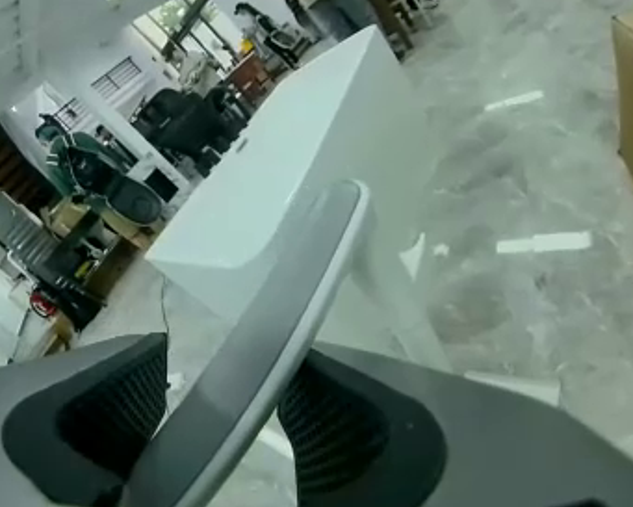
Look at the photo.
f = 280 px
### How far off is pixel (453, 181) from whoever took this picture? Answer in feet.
About 3.8 feet from the camera.

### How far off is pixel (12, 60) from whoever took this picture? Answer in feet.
About 4.8 feet from the camera.

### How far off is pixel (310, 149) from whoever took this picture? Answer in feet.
About 2.5 feet from the camera.

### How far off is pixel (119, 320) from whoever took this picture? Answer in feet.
About 7.1 feet from the camera.

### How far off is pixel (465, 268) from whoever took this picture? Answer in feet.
About 3.1 feet from the camera.

